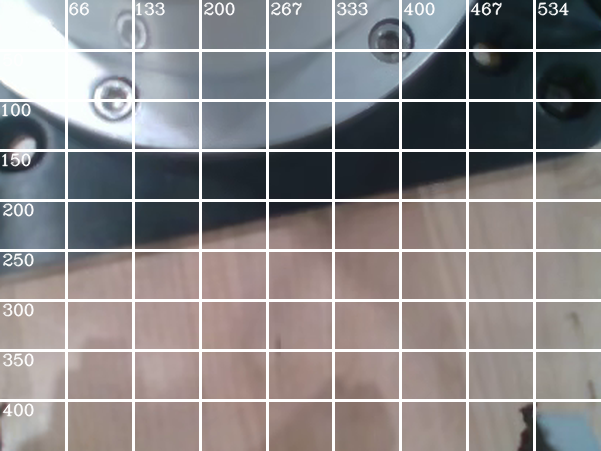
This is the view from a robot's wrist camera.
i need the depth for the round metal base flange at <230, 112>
165 millimeters
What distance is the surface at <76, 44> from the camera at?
166 millimeters
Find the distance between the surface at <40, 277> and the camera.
176 millimeters
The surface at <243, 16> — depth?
143 millimeters
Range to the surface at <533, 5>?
178 millimeters
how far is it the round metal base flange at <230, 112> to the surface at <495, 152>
53 millimeters
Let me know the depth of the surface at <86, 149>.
174 millimeters
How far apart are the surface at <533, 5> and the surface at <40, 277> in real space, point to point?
112 millimeters
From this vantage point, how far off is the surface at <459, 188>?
180 millimeters
